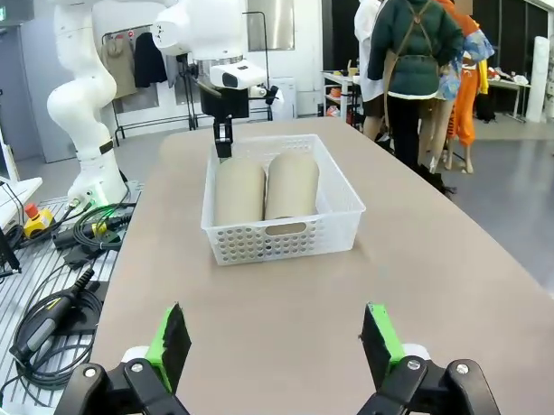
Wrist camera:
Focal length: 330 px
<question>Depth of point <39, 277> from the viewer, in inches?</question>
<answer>24.8 in from the camera.</answer>
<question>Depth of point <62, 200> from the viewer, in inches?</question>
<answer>37.7 in from the camera.</answer>
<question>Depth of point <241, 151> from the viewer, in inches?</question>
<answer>25.0 in from the camera.</answer>
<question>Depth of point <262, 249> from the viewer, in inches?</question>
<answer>16.9 in from the camera.</answer>
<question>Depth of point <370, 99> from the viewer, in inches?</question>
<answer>89.6 in from the camera.</answer>
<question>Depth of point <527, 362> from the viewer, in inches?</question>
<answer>10.2 in from the camera.</answer>
